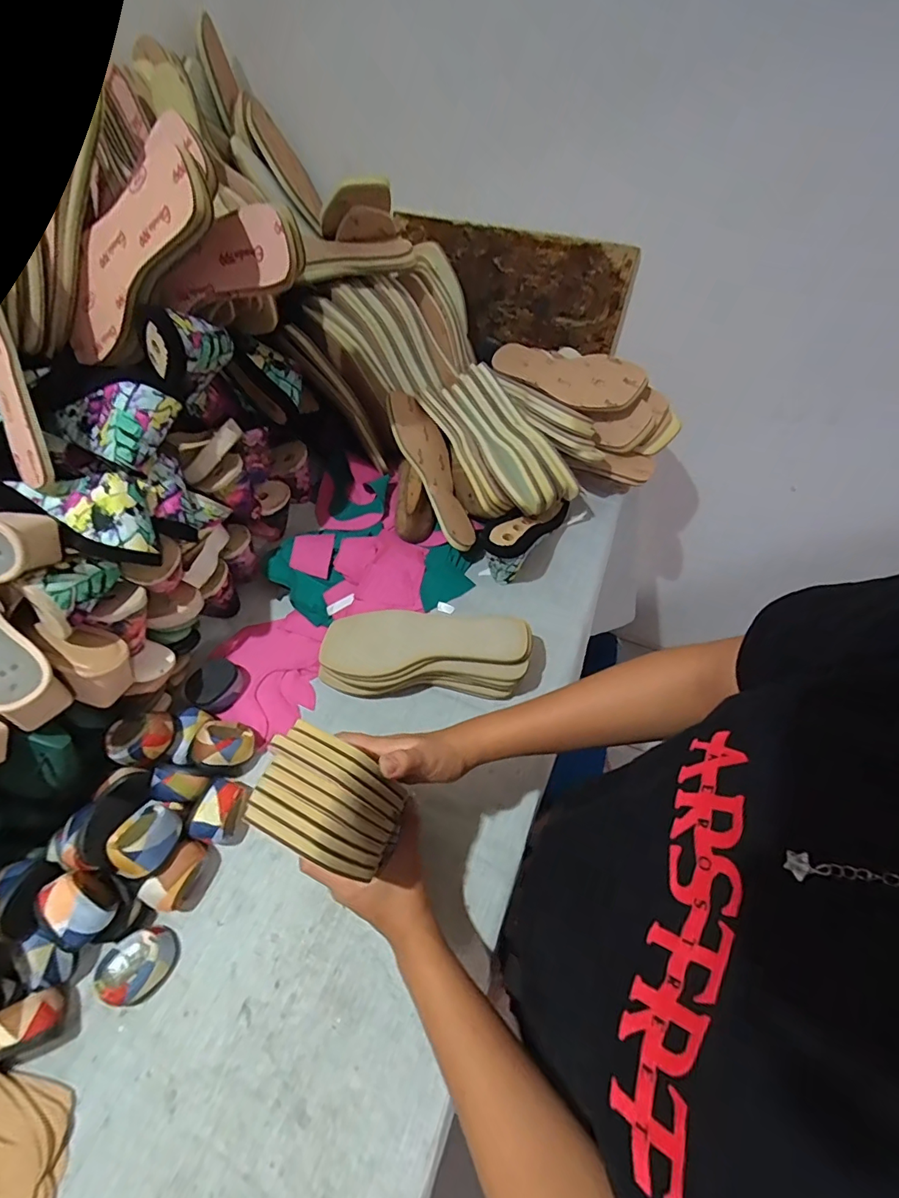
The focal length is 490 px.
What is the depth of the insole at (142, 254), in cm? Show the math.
Endpoints: (196, 145), (72, 350)
Actual size ~ 21.6 cm
Apparent size = sqrt((196 - 72)**2 + (350 - 145)**2) = 240 px
Depth = focal length * actual size / apparent size = 490 * 21.6 / 240 = 44.1 cm
